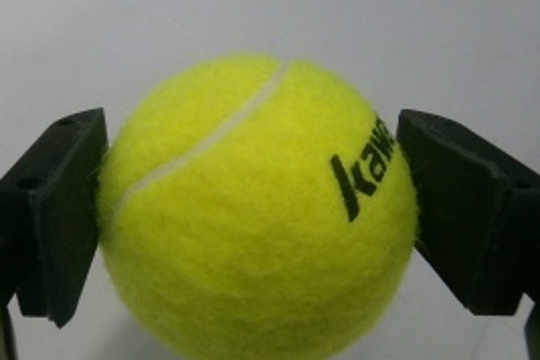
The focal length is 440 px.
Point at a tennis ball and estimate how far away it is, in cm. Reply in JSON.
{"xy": [255, 199], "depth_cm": 7.8}
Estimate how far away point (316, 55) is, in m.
0.22
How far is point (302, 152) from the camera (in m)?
0.08
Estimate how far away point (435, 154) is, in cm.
9.5
